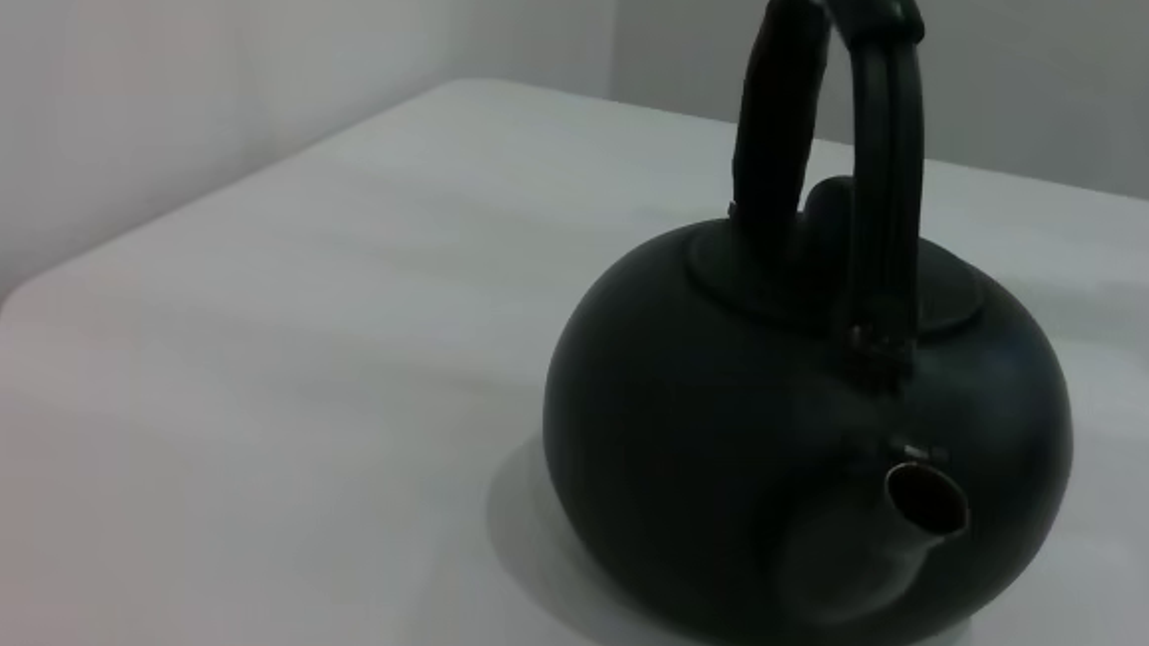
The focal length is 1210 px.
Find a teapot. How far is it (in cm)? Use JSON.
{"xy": [748, 484], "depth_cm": 25.8}
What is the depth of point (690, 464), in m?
0.265
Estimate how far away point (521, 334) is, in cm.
44.9
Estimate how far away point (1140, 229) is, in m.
0.599
